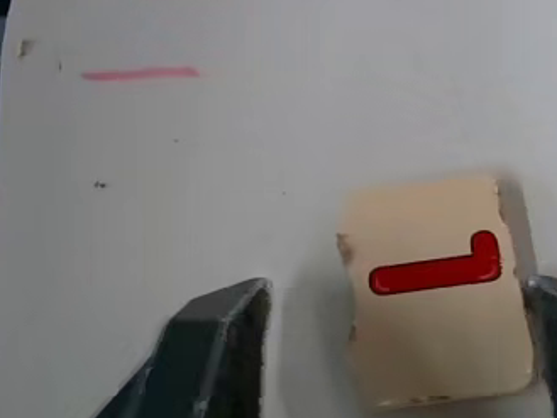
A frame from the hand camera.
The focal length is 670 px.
### I'd like the distance from the camera to pixel <444, 388>.
Approximately 3.7 inches

### Is pixel <435, 242> out past 2 inches from the camera? (Y/N)
Y

### How long would a straight line from pixel <29, 357> to pixel <117, 275> be?
Approximately 0.8 inches

### Guess how far pixel <29, 357> is from the lens.
Approximately 4.5 inches

### Distance from camera: which is greater, pixel <329, 396> or pixel <97, 104>?
Pixel <97, 104>

